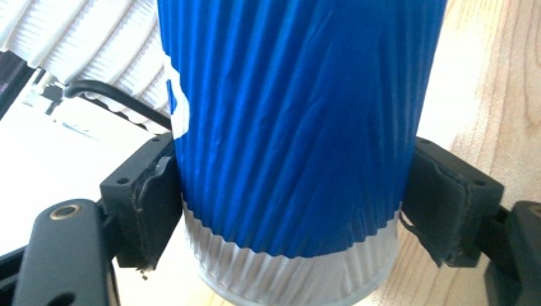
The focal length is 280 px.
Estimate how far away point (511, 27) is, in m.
0.144
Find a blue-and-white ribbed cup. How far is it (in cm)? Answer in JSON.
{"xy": [299, 73], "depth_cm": 5.2}
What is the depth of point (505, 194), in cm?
11.3
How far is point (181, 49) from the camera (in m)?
0.059
